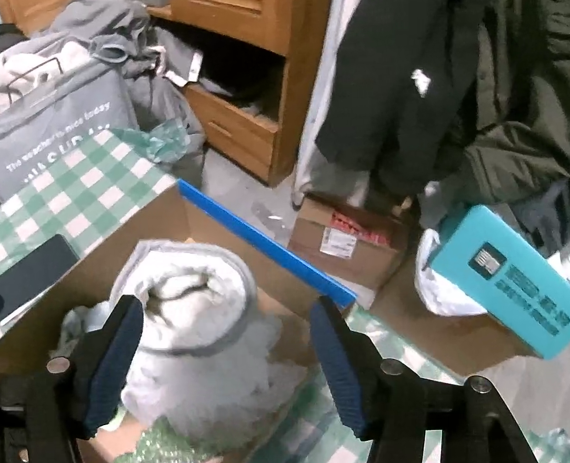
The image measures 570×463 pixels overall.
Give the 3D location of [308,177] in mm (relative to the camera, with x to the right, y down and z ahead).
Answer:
(57, -126, 758)

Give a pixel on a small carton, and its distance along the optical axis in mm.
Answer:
(346, 239), 712 mm

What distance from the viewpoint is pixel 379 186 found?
2.728ft

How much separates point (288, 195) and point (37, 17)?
999 mm

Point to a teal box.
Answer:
[509, 281]

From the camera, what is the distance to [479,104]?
42.0 centimetres

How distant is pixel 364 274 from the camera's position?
772 millimetres

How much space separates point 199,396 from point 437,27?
0.529 meters

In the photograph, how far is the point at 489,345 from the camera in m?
0.530

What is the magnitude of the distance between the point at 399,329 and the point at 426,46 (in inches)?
22.41

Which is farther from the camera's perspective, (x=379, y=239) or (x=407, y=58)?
(x=379, y=239)

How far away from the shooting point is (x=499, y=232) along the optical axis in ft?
1.337

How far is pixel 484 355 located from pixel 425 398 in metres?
0.677

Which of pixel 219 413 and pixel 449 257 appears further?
pixel 449 257

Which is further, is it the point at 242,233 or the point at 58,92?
the point at 58,92

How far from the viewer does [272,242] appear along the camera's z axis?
298 millimetres

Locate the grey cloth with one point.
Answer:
(188, 302)

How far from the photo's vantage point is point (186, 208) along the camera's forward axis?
0.364m

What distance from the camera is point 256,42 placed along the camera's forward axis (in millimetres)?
615

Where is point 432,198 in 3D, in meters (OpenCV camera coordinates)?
(0.286, -0.059, 0.576)
